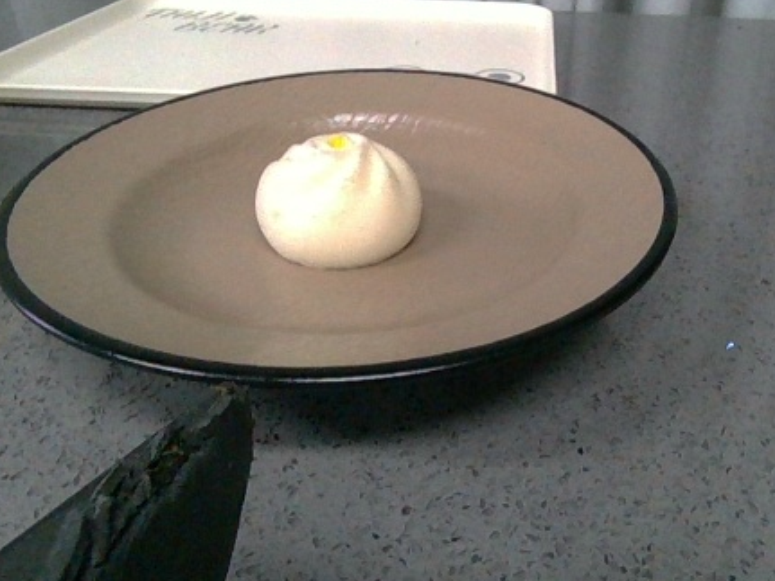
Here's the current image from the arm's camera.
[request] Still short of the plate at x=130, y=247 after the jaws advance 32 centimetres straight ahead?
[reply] No.
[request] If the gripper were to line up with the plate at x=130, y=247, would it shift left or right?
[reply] Left.
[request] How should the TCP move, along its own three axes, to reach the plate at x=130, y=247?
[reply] Left: 12.2 centimetres; down: 5.1 centimetres; forward: 13.2 centimetres.
